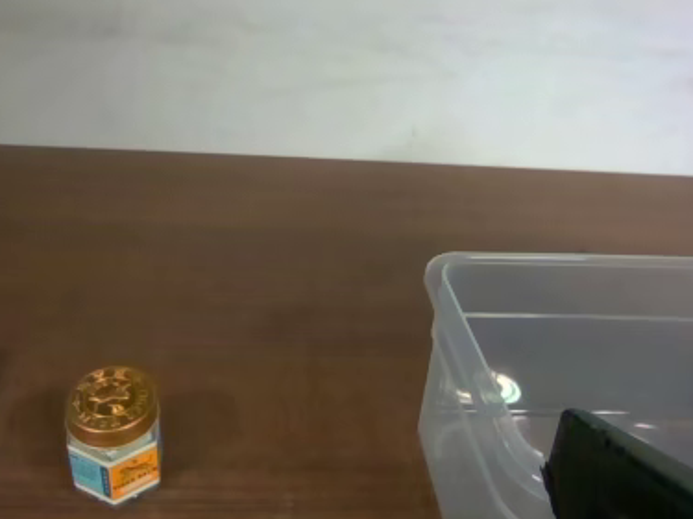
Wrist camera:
sensor-to-gold lid located at 113,396 distance: 26.3cm.
the jar located at 113,436 left-right relation to gripper: Left.
the jar located at 113,436 depth from viewpoint: 25.1cm.
the gold lid located at 113,396 lateral side relative to the gripper: Left.
